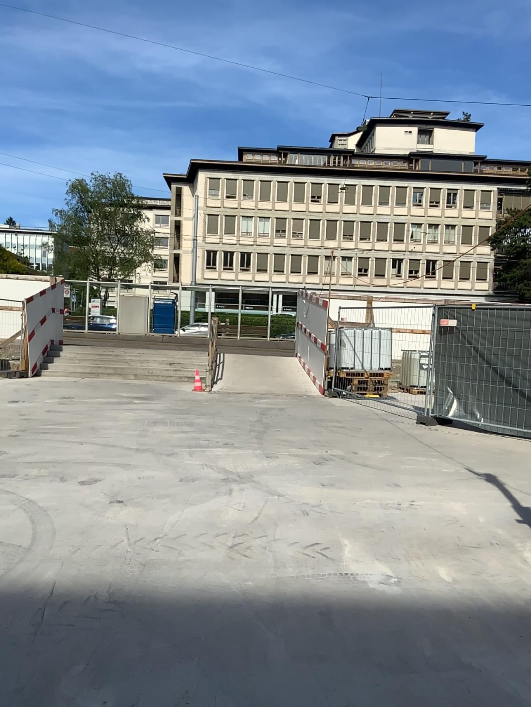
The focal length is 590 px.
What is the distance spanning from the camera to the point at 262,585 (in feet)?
11.7

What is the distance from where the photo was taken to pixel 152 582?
3.52m

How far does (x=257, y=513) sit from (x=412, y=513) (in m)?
1.32

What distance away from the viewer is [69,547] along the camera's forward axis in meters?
3.98

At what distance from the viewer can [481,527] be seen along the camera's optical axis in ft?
15.6

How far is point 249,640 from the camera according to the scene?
117 inches

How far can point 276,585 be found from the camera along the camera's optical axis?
11.7ft

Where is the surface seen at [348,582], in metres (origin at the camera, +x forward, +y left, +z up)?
(3.66, -0.52, -1.47)

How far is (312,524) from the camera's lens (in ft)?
15.2

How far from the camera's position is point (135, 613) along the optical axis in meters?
3.16

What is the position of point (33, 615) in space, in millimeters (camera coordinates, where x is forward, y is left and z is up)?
(3070, 1204, -1409)

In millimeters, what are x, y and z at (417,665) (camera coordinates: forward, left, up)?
(2832, -736, -1538)

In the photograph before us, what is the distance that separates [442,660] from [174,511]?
2504 millimetres

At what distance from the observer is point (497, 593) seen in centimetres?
359
